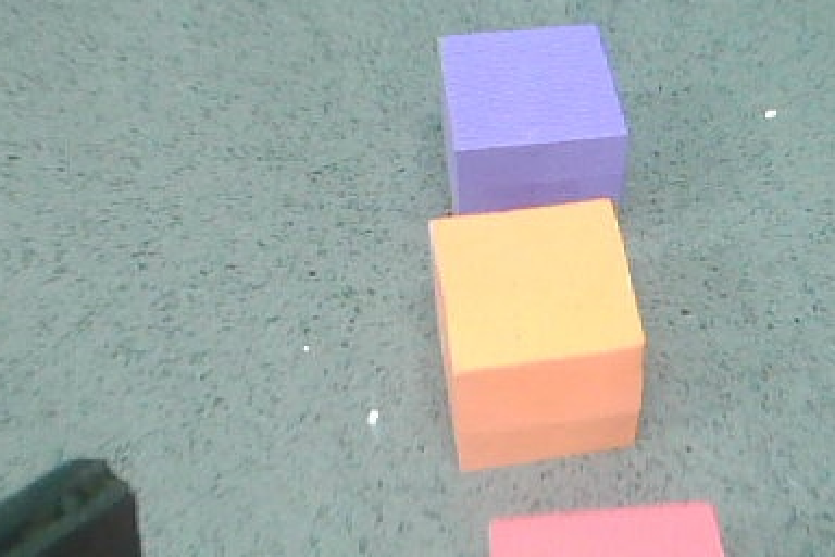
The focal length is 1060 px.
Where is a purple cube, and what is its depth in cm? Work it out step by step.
Location: (533, 112)
Endpoints: (443, 124), (623, 111)
Size in the image = sqrt((623 - 443)^2 + (124 - 111)^2) = 180 px
Actual size: about 6.4 cm
Distance from the camera = focal length * actual size / size in the image = 1060 * 6.4 / 180 = 37.7 cm
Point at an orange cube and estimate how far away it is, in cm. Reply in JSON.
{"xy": [542, 340], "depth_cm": 31.1}
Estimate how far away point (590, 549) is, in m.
0.27
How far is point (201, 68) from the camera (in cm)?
47.5
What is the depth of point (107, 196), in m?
0.43
